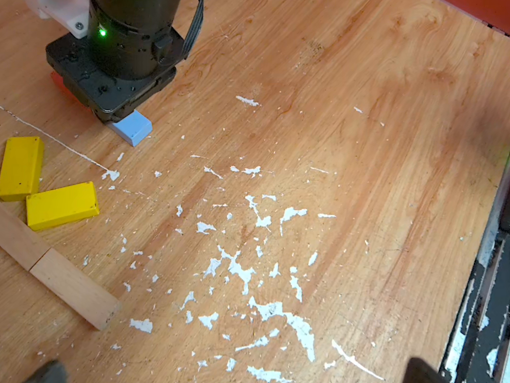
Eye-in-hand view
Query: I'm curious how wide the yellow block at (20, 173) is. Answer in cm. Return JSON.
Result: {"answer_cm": 3.6}
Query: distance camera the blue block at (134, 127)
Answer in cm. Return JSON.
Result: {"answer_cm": 35.1}
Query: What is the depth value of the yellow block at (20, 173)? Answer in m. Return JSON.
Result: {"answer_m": 0.315}
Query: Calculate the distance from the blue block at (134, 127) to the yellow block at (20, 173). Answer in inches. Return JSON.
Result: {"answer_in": 4.4}
